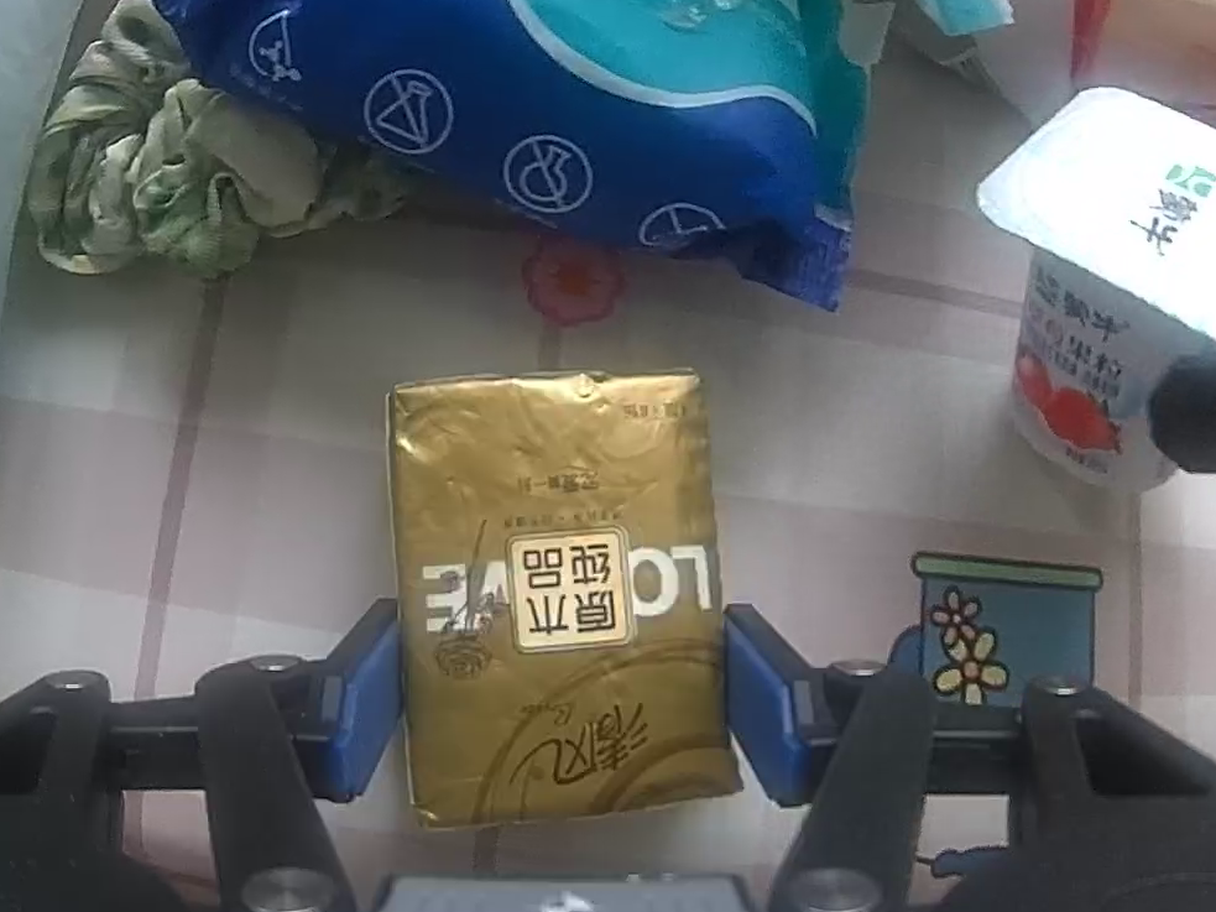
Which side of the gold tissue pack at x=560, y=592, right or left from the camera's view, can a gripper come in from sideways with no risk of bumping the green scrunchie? right
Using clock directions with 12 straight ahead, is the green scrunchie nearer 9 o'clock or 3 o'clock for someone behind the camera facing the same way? 9 o'clock
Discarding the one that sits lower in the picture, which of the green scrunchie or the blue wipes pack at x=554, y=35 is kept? the blue wipes pack
